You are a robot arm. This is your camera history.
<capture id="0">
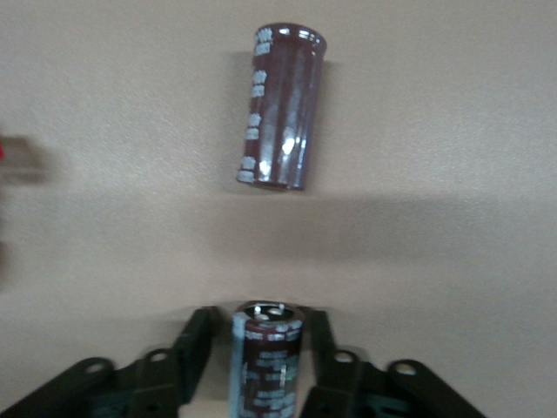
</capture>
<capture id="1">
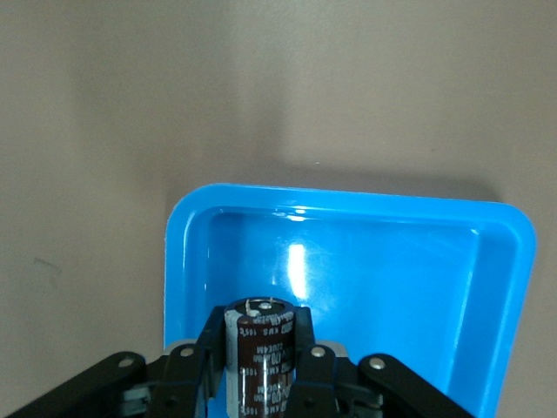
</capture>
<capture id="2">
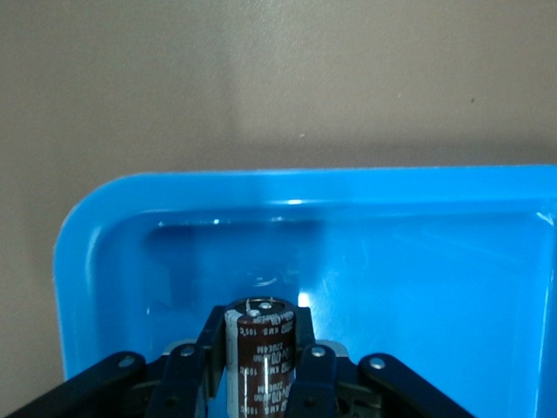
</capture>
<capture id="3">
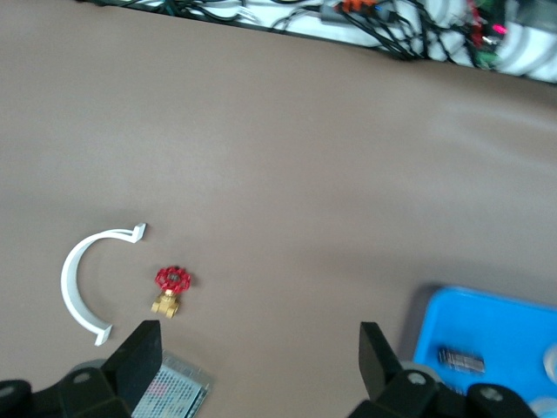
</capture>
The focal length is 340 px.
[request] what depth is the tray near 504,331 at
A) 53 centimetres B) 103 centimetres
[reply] A) 53 centimetres
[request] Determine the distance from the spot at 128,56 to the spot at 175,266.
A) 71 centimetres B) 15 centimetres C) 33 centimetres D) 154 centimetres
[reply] C) 33 centimetres
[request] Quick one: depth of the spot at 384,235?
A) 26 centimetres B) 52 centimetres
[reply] B) 52 centimetres
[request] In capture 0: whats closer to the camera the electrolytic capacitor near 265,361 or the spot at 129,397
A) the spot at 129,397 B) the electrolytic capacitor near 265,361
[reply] A) the spot at 129,397
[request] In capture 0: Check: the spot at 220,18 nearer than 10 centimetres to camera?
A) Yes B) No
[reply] B) No
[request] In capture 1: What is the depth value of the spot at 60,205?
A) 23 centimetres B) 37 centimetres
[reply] A) 23 centimetres
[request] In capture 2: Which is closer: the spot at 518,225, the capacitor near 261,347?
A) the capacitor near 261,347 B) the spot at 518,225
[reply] A) the capacitor near 261,347
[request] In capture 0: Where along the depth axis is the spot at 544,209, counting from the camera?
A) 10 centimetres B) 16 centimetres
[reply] B) 16 centimetres
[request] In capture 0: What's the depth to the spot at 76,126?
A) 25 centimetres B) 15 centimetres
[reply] B) 15 centimetres
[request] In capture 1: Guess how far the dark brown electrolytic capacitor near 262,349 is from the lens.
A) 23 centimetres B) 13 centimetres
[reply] B) 13 centimetres
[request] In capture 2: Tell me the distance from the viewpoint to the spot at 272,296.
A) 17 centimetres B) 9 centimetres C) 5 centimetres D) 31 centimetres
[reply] A) 17 centimetres
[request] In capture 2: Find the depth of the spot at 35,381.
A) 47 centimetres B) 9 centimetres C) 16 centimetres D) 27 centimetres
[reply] C) 16 centimetres
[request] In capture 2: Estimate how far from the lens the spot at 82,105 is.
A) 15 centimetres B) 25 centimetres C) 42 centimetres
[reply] A) 15 centimetres
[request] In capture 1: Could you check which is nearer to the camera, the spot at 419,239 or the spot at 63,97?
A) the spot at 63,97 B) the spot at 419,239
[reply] A) the spot at 63,97
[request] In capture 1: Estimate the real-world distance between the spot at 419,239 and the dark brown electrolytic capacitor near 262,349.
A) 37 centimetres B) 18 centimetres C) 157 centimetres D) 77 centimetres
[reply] B) 18 centimetres
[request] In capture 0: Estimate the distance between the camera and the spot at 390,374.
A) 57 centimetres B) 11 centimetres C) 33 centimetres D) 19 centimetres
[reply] B) 11 centimetres
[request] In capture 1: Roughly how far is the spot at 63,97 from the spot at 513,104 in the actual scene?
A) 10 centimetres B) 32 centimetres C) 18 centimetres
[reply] B) 32 centimetres
